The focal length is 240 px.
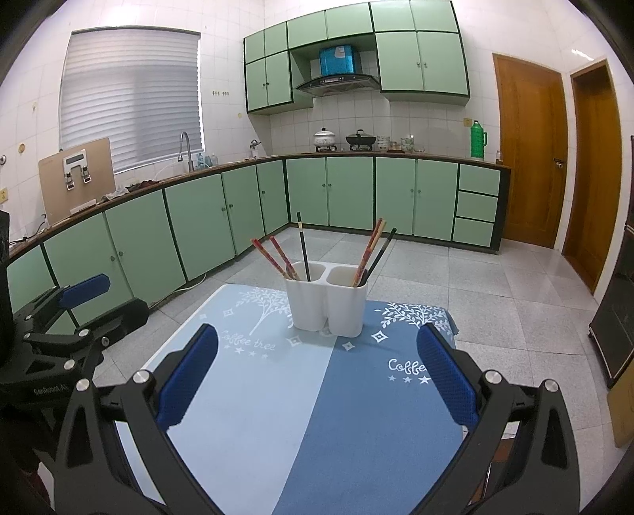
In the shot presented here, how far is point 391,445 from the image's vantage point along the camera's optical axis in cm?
24.5

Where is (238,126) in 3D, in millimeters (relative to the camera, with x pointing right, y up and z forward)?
(-886, 1494, 2341)

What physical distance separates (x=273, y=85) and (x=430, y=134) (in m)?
1.724

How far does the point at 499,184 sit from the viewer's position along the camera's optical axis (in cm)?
148.6

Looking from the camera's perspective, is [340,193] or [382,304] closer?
[382,304]

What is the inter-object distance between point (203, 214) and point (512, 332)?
2.111 m

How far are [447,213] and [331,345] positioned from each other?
184.5 cm

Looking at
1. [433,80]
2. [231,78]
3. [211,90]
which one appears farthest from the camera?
[231,78]

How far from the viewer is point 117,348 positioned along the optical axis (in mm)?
1013

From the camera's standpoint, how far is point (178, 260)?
147.6 cm

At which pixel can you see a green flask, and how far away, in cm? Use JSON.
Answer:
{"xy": [477, 140], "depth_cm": 148.0}

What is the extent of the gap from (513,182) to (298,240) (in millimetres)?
2323

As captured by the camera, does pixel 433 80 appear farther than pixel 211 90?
No

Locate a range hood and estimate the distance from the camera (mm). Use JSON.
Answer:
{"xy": [337, 82], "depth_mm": 1817}

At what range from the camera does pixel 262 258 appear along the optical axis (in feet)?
6.517

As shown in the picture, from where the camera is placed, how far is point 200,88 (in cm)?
175.5

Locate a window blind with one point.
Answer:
[130, 94]

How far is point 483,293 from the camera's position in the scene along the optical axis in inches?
51.41

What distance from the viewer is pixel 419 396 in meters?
0.312

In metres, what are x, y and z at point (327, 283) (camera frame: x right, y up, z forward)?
(0.017, -0.042, 0.407)
